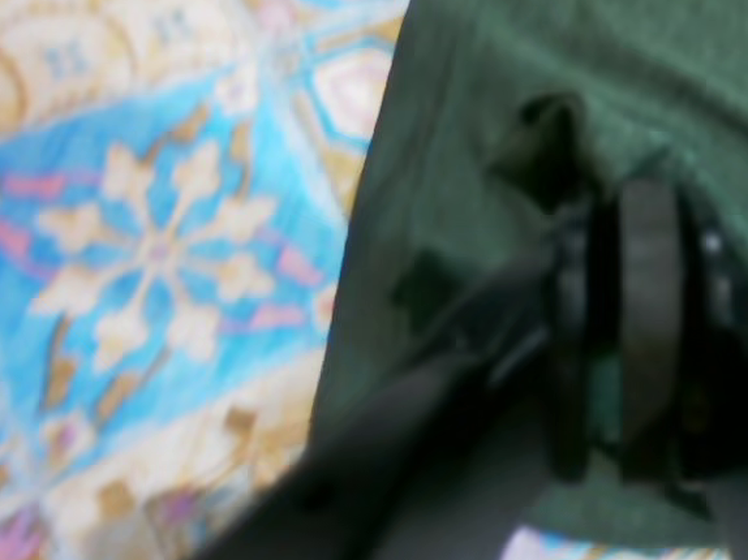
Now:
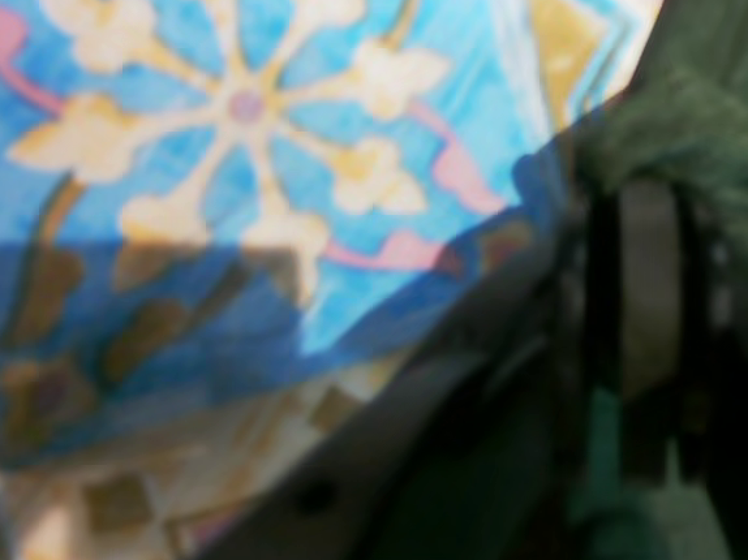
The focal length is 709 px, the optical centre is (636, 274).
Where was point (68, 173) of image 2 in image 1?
[63, 312]
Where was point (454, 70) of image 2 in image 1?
[280, 205]
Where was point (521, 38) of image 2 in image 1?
[318, 176]
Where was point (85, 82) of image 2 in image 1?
[66, 260]
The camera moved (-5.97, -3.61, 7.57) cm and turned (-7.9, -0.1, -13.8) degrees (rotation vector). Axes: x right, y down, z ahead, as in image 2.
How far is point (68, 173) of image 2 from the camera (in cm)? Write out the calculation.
Same point in image 1: (63, 312)
Lens distortion: small
With the camera's turn undone = (63, 312) rotated by (7.9, 0.1, 13.8) degrees = (76, 75)
Shift in y = 75 − 173 = -98 px
Pixels from centre = 75 − 274 = -199 px
Depth = (focal length × move down − pixels from centre × move ahead) ÷ shift = (709 × (-3.61) − (-199) × 7.57) ÷ (-98) = (-2559.49 − (-1506.43)) ÷ (-98) = -1053.06 ÷ (-98) = 10.7 cm
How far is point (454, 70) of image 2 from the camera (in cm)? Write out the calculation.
Same point in image 1: (280, 205)
Lens distortion: small
With the camera's turn undone = (280, 205) rotated by (7.9, 0.1, 13.8) degrees = (310, 19)
Shift in x = 310 − 454 = -144 px
Pixels from centre = 310 − 636 = -326 px
Depth = (focal length × move right − pixels from centre × move ahead) ÷ shift = (709 × (-5.97) − (-326) × 7.57) ÷ (-144) = (-4232.73 − (-2467.82)) ÷ (-144) = -1764.91 ÷ (-144) = 12.3 cm
